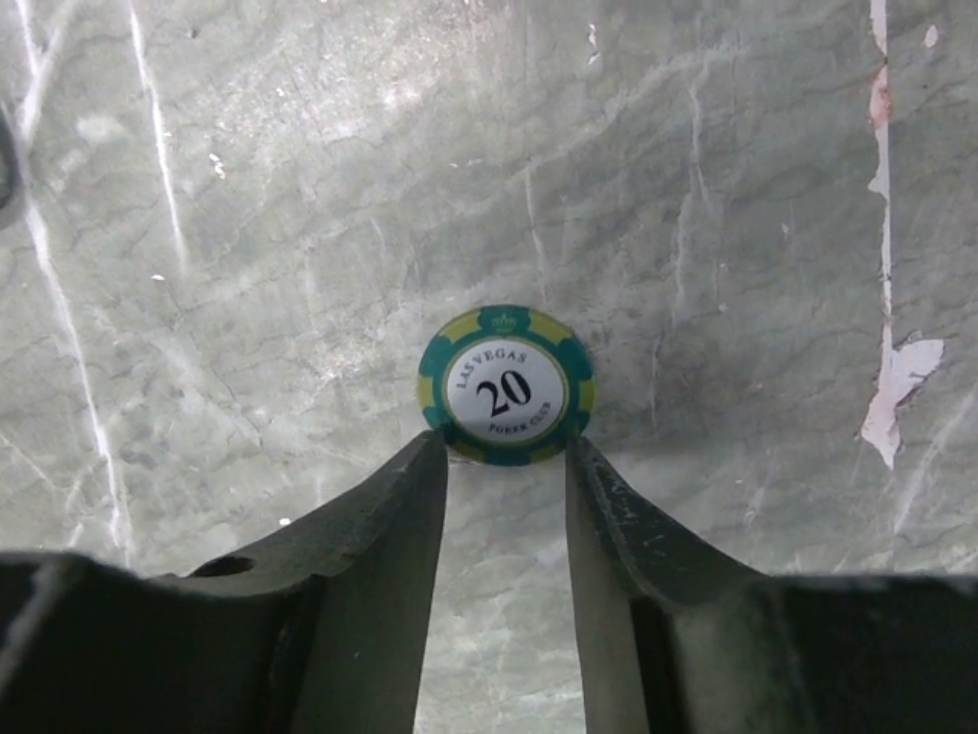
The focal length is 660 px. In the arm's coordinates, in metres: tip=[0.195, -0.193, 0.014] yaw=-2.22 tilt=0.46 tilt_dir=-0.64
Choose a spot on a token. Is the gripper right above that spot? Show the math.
Token: pixel (503, 373)
Going straight down, the gripper lands at: (505, 442)
Offset right in the picture ≈ 0.000 m
Offset up in the picture ≈ 0.017 m
Picture right, in the arm's axes = (cos(yaw), sin(yaw)) = (cos(-2.22), sin(-2.22)) = (-0.605, -0.797)
Picture up, in the arm's axes = (-sin(yaw), cos(yaw)) = (0.797, -0.605)
Move = offset right × picture right + offset up × picture up = 0.000 × (-0.605, -0.797) + 0.017 × (0.797, -0.605) = (0.014, -0.010) m
New position = tip + move = (0.195, -0.193) + (0.014, -0.010) = (0.209, -0.203) m
Distance to move = √(0.014² + (-0.010)²) = 0.017 m
Lined up (within 0.02 m)? 0.017 < 0.02, so yes
